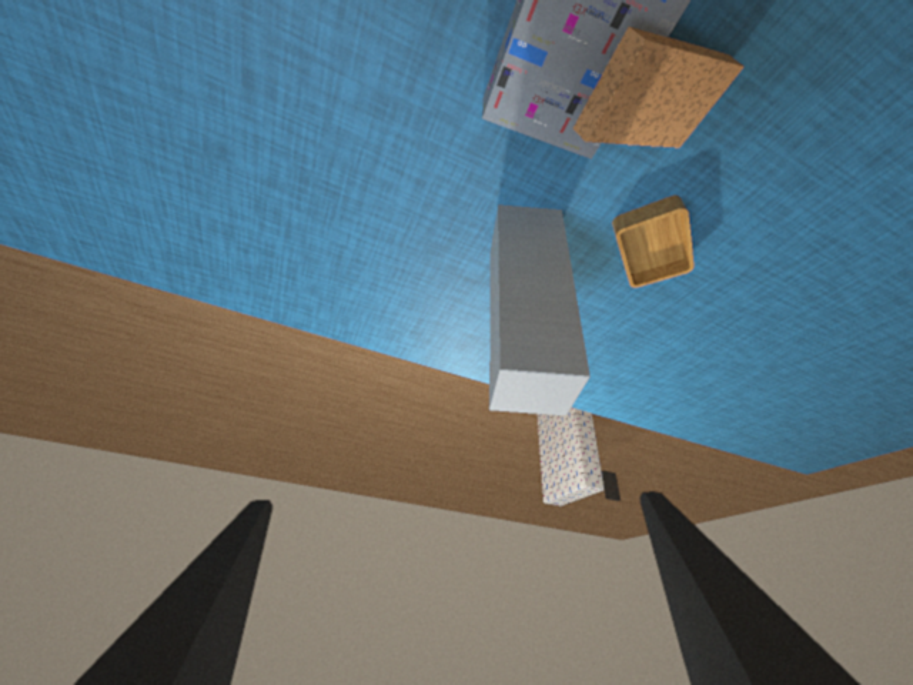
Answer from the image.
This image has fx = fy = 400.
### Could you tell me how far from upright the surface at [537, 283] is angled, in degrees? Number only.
0

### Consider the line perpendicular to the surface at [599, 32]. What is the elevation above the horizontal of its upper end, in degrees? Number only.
90

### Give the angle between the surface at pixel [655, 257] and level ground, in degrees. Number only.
0

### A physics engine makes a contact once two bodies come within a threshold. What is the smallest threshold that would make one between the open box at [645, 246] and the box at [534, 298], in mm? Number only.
57

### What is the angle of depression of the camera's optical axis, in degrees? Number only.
37

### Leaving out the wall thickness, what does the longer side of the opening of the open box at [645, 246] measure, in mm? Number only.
86

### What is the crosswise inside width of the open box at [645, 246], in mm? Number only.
60

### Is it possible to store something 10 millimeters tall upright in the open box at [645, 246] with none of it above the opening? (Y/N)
Y.

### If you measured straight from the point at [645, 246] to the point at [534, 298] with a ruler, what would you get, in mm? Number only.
194

